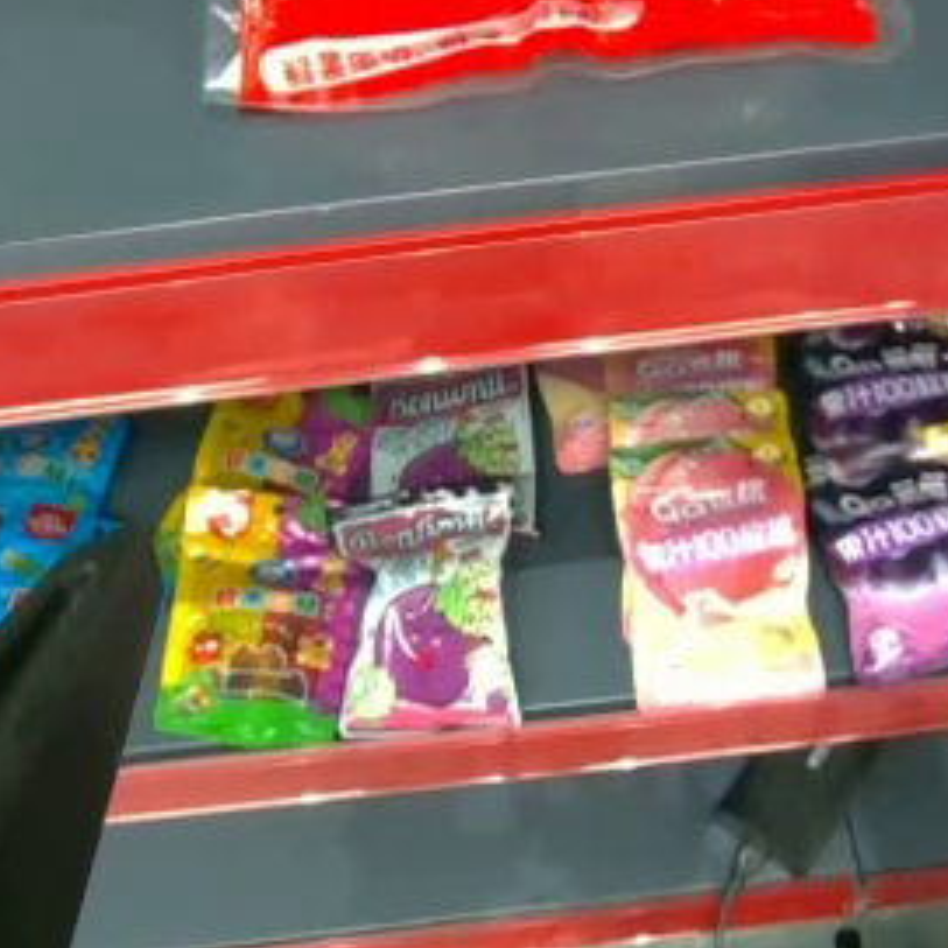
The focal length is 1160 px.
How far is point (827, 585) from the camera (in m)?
0.697
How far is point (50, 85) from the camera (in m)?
0.334
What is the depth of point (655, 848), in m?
1.044
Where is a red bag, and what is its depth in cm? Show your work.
Pixel: (351, 40)
Edges: (229, 41), (883, 41)
Size in the image = 883 − 229 = 654 px
Physical size ≈ 18.3 cm
Distance from the camera = focal length × physical size / size in the image = 1160 × 18.3 / 654 = 32.5 cm
